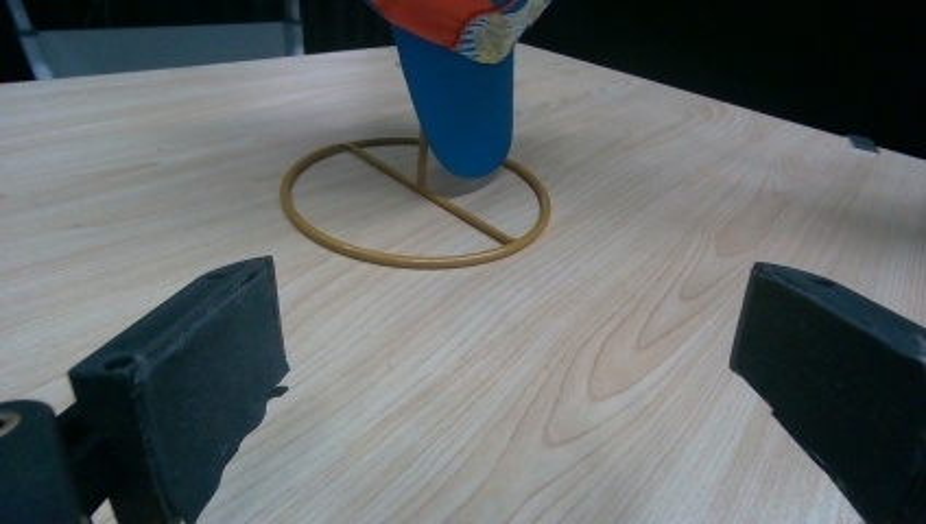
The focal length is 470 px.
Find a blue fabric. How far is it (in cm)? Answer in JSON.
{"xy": [461, 90], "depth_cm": 24.8}
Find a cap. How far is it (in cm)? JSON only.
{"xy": [457, 36], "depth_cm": 21.6}
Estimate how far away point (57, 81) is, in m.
0.378
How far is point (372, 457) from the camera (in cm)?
14.5
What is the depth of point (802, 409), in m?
0.072
